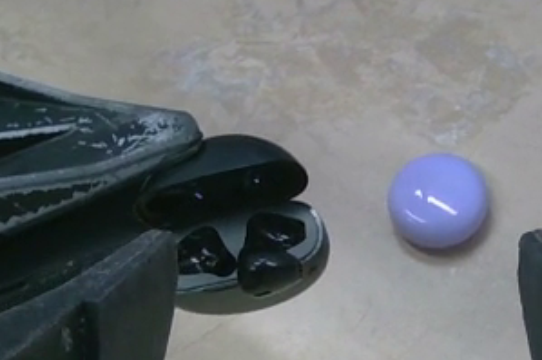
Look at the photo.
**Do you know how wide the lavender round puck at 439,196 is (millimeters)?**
It measures about 48 mm.

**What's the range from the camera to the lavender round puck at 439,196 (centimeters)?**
34.6 cm.

